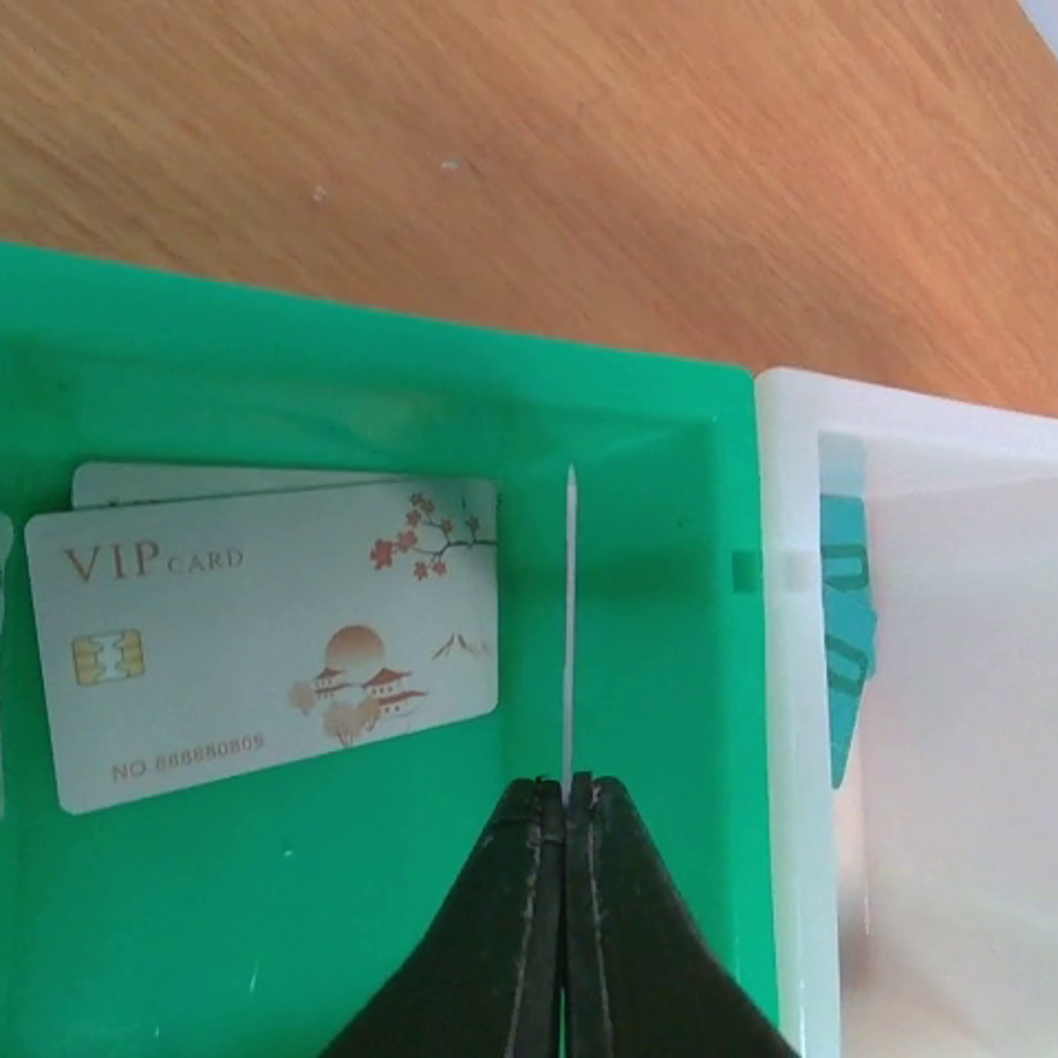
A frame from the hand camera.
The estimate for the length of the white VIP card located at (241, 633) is 9 cm.
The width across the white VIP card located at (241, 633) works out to 5 cm.
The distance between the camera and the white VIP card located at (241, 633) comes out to 17 cm.
